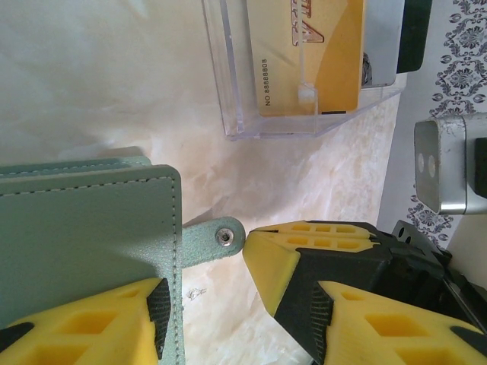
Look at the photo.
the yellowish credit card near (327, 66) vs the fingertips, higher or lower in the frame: Higher
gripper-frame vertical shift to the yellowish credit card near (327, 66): Up: 6.0 centimeters
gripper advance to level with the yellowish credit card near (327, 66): 9.2 centimeters
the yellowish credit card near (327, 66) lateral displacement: Right: 4.3 centimeters
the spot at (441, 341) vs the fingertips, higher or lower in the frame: Lower
